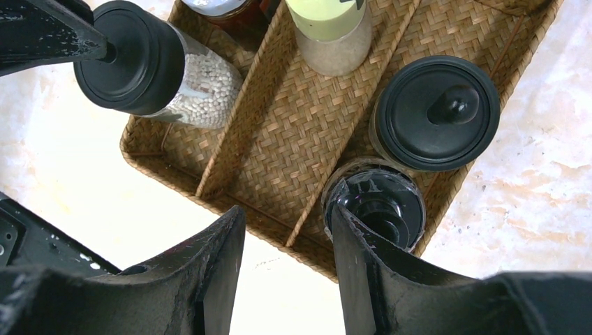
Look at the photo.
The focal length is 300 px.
Guess how far the black-lidded jar at (432,142) is from the lens. Measure in cm.
Answer:
15.8
What does the black-lidded jar at (432,142) measure across in cm?
Answer:
6.4
